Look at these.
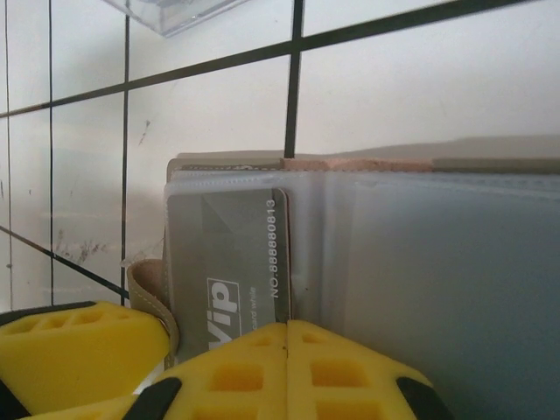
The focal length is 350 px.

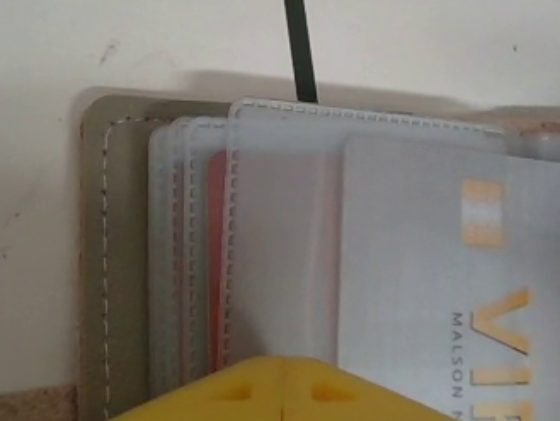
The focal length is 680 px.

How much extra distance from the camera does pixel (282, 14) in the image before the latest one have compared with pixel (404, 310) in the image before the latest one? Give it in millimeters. 23 millimetres
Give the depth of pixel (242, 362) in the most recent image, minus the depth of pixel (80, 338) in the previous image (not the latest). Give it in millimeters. -29 millimetres
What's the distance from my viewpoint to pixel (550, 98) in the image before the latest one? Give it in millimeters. 63 millimetres
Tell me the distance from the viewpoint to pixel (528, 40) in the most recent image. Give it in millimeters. 139 millimetres
